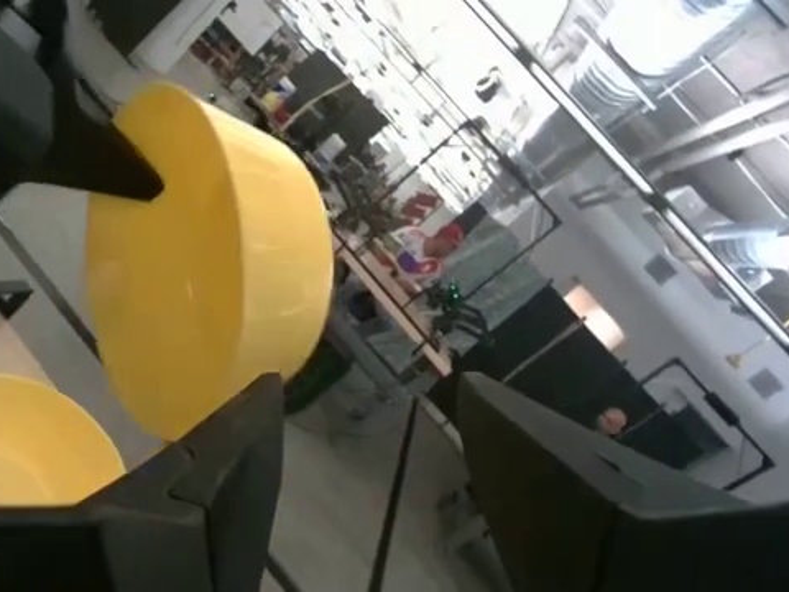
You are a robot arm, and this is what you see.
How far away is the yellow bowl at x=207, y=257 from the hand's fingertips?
0.088 meters
